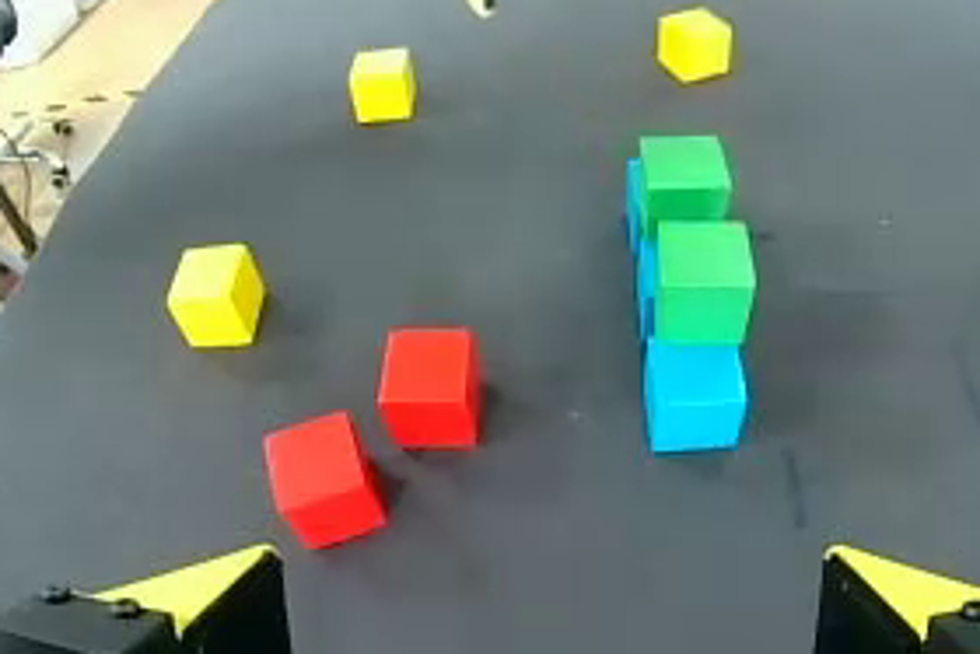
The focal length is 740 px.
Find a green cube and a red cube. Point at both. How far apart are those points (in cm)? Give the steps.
Green cube: pixel (708, 281), depth ≈ 22.8 cm
Red cube: pixel (428, 386), depth ≈ 24.0 cm
Offset in the image plane ≈ 9.6 cm
Depth offset = 24.0 - 22.8 = 1.2 cm
Straight-line distance = √(offset in the image plane² + depth offset²) = √(9.6² + 1.2²) = 9.7 cm
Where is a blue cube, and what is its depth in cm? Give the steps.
Position in the image: (691, 379)
Opposite edges: (645, 398), (747, 398)
Size in the image = 747 - 645 = 102 px
Actual size ≈ 3.3 cm
Depth = focal length × actual size / size in the image = 740 × 3.3 / 102 = 23.9 cm
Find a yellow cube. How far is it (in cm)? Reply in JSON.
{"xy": [218, 292], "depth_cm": 27.1}
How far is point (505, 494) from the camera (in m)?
0.24
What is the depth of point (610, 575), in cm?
22.5
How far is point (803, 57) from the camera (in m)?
0.43
